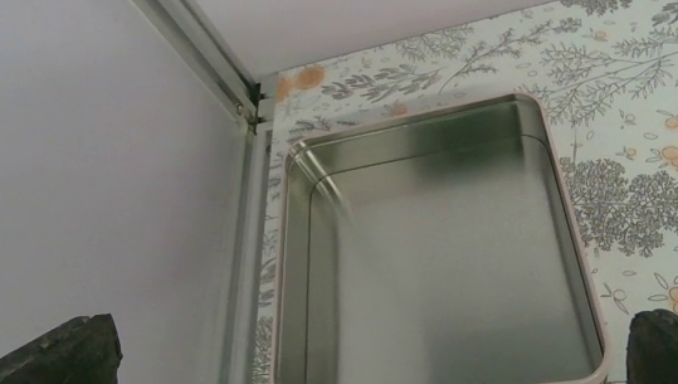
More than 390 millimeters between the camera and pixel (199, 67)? yes
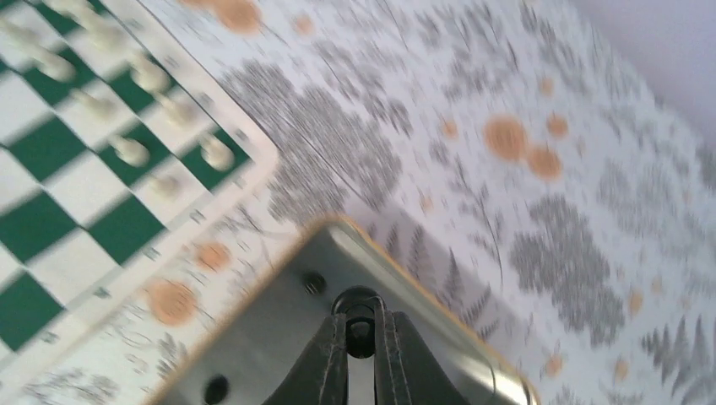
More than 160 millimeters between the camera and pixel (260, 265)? yes
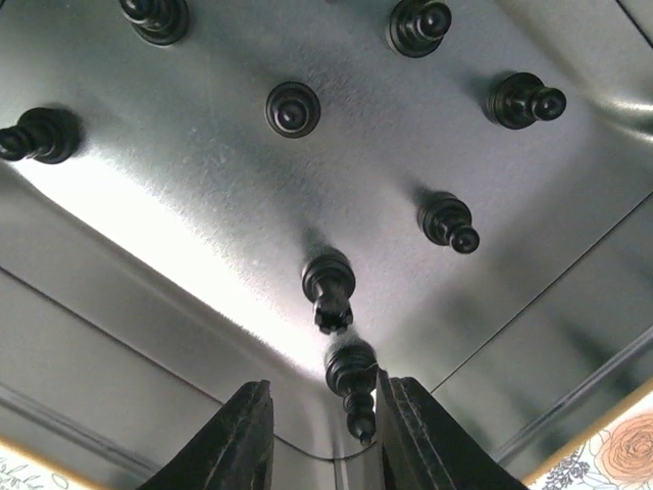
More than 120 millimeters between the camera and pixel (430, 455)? no
